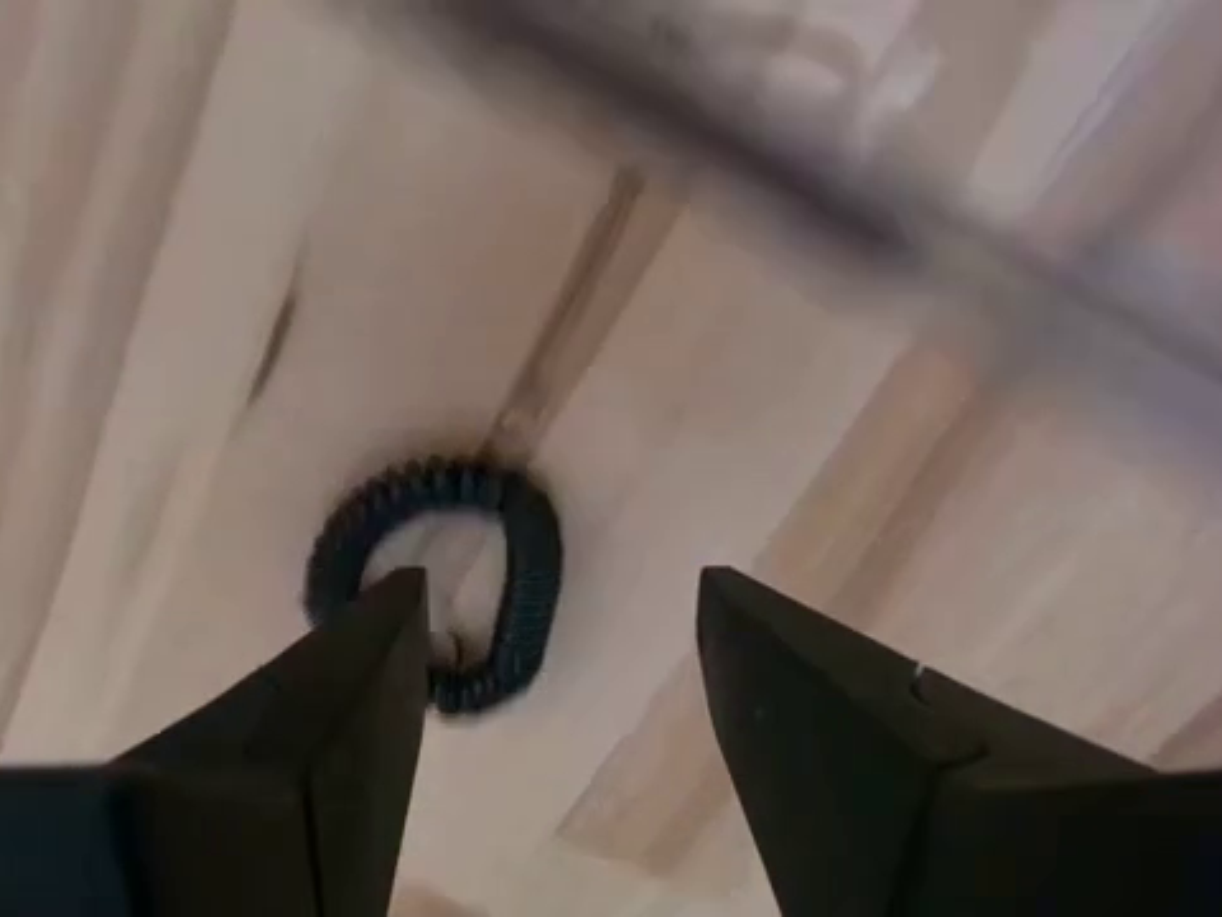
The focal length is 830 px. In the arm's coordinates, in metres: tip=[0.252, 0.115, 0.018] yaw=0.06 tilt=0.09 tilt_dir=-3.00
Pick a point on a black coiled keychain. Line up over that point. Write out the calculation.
Black coiled keychain: pixel (439, 485)
Where the gripper would land: (571, 499)
Gap right in the image ≈ -0.023 m
Gap up in the image ≈ 0.004 m
Image right, in the arm's axes = (cos(yaw), sin(yaw)) = (cos(0.06), sin(0.06)) = (0.998, 0.060)
Image up, in the arm's axes = (-sin(yaw), cos(yaw)) = (-0.060, 0.998)
Move = gap right * image right + gap up * image up = -0.023 * (0.998, 0.060) + 0.004 * (-0.060, 0.998) = (-0.023, 0.003) m
Goal = tip + move = (0.252, 0.115) + (-0.023, 0.003) = (0.229, 0.118) m
Length of the move = sqrt((-0.023)^2 + 0.003^2) = 0.023 m
Lined up already (within 0.02 m)? 0.023 >= 0.02, so no
